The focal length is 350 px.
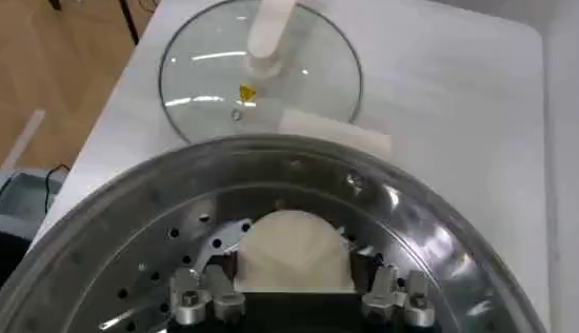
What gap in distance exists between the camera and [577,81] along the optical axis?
48.7 cm

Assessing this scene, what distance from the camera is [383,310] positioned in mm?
128

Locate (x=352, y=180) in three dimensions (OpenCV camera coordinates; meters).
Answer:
(0.041, 0.010, 0.230)

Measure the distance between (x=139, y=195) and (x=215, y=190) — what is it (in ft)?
0.167

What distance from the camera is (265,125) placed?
1.570 feet

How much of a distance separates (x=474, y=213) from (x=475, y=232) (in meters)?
0.289

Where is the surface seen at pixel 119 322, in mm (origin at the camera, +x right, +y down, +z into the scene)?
(-117, 107, 228)

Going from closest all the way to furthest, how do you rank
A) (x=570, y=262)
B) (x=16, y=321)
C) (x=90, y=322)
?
(x=16, y=321) → (x=90, y=322) → (x=570, y=262)

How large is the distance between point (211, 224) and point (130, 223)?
0.056 metres

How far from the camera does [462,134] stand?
1.642 ft

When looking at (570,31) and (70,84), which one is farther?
(70,84)

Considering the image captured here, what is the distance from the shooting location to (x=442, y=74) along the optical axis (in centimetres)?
54.1

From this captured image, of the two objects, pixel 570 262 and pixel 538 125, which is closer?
pixel 570 262

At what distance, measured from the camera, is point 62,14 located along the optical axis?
1.510 metres

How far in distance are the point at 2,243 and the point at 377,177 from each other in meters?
0.890

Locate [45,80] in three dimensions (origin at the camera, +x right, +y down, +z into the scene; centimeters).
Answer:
(-97.6, -34.3, 136.5)

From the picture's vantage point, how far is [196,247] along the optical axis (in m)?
0.252

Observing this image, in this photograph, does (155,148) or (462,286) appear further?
(155,148)

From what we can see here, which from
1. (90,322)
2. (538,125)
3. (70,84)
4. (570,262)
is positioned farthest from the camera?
(70,84)

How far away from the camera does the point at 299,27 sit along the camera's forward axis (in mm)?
555

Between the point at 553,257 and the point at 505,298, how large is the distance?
336 millimetres

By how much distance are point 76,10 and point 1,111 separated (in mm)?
552

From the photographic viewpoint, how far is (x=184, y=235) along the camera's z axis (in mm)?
252
